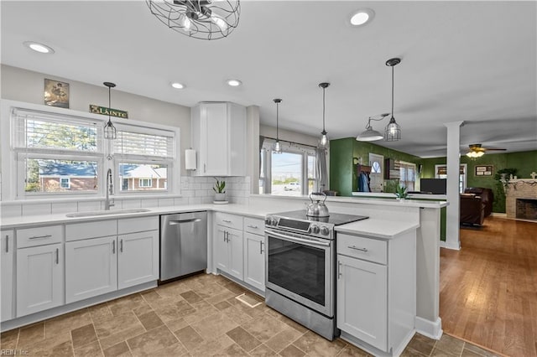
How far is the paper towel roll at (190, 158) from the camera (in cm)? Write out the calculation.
Edge pixels: (190, 148), (190, 170)
True span ≈ 33.1 cm
Apparent span = 170 − 148 = 22 px
Focal length ≈ 240 px
Distance from the camera = focal length × true span ÷ apparent span = 240 × 33.1 ÷ 22 = 361.1 cm
